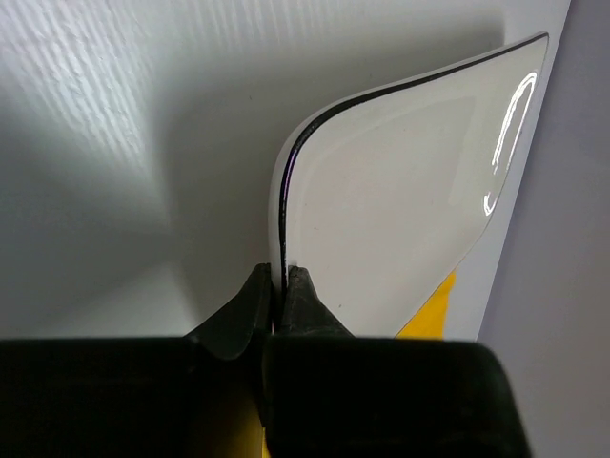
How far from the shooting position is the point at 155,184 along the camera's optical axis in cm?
13.4

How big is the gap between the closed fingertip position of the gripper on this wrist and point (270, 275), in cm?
2.2

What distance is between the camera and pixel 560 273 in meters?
0.454

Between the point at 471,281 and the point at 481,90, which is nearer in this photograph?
the point at 481,90

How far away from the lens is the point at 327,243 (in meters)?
0.184

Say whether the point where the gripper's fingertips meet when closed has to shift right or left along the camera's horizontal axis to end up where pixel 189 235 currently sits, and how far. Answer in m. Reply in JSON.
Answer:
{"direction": "left", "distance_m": 0.039}

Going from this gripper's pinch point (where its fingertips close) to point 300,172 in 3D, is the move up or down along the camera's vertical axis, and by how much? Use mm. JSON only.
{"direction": "up", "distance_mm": 38}

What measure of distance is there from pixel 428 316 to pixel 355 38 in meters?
0.295

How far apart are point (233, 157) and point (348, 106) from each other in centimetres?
5.0

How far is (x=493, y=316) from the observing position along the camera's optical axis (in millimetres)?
580

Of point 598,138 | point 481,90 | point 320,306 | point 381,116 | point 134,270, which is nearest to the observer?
point 320,306

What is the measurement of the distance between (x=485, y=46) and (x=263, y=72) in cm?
18.6

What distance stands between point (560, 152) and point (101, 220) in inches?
16.87

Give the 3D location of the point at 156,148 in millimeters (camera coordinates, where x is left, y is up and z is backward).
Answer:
(49, 29, -129)

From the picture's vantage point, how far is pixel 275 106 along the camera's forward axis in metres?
0.155

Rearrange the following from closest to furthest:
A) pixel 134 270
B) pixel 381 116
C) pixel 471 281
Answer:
pixel 134 270 < pixel 381 116 < pixel 471 281

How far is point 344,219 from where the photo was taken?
0.186m

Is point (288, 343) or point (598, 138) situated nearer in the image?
point (288, 343)

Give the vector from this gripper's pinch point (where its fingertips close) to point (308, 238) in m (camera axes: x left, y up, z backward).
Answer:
(-0.010, 0.014, -0.022)

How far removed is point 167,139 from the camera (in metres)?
0.131

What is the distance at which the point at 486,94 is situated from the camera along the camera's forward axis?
232 millimetres

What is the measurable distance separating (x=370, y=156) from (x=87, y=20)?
4.71 inches

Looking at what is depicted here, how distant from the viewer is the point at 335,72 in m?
0.170

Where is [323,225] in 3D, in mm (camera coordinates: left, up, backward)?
(-12, 3, -175)

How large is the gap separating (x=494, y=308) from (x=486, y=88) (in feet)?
1.442

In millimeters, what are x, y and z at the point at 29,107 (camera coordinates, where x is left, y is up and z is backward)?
(73, 34, -101)

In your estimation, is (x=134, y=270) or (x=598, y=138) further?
(x=598, y=138)
